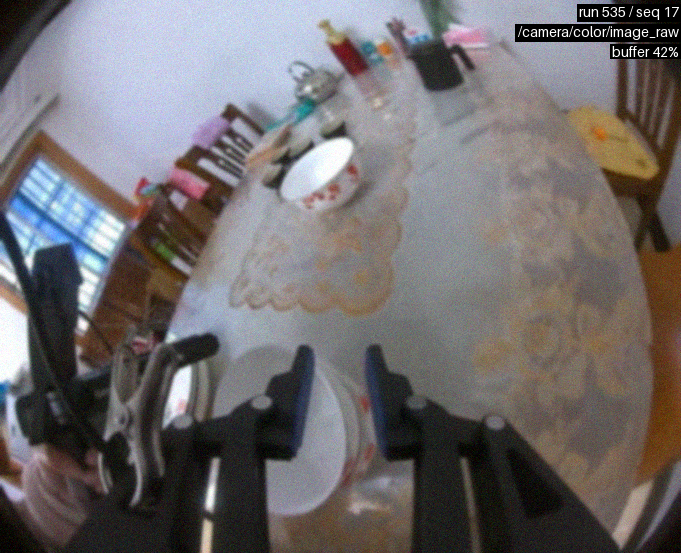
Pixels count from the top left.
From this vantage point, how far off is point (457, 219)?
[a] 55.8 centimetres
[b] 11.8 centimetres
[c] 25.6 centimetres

c

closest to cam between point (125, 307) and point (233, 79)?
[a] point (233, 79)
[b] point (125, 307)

a

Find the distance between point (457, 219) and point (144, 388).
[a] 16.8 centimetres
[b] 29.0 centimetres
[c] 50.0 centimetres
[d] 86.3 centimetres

b

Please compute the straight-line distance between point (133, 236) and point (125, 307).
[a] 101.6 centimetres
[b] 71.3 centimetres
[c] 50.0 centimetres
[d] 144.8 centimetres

d

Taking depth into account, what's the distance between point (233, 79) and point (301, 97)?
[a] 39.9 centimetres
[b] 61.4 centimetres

b

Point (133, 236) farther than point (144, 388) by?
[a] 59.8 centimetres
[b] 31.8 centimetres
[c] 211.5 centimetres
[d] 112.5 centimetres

a

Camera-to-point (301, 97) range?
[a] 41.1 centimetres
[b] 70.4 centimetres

b

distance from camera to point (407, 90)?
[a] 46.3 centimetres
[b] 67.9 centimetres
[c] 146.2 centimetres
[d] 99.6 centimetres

a

